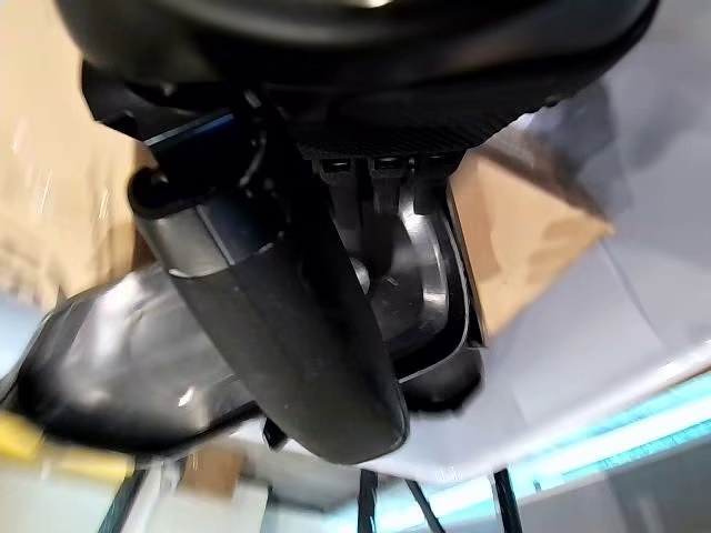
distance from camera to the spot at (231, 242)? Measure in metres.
0.05 m

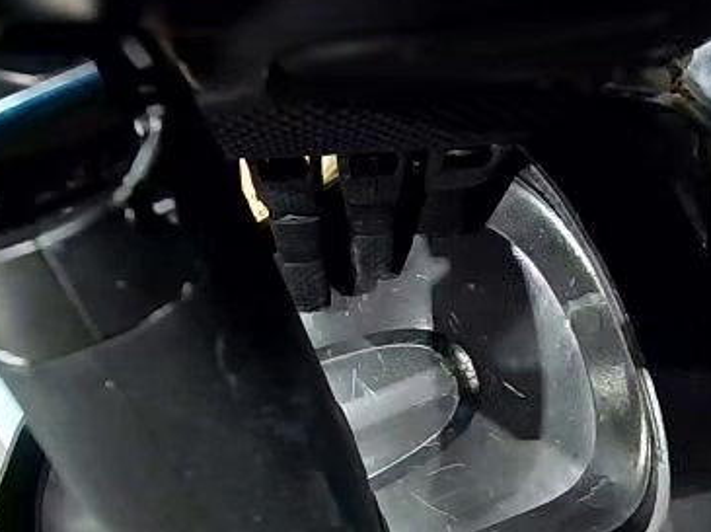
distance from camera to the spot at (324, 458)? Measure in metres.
0.07 m

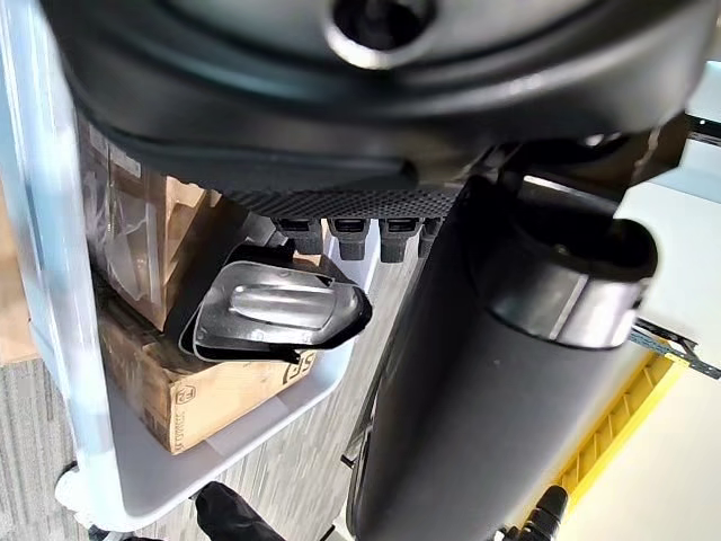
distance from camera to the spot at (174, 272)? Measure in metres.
0.39 m

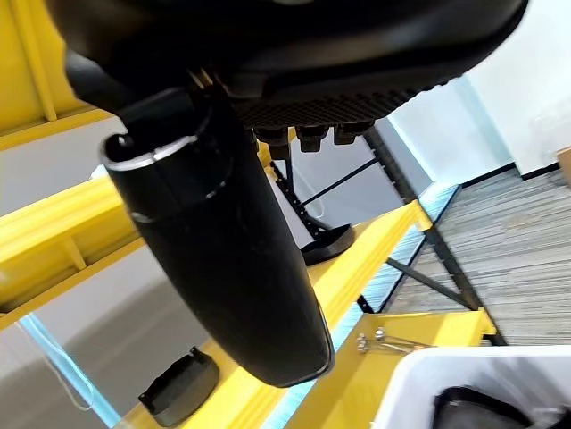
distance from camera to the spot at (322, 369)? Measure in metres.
0.09 m

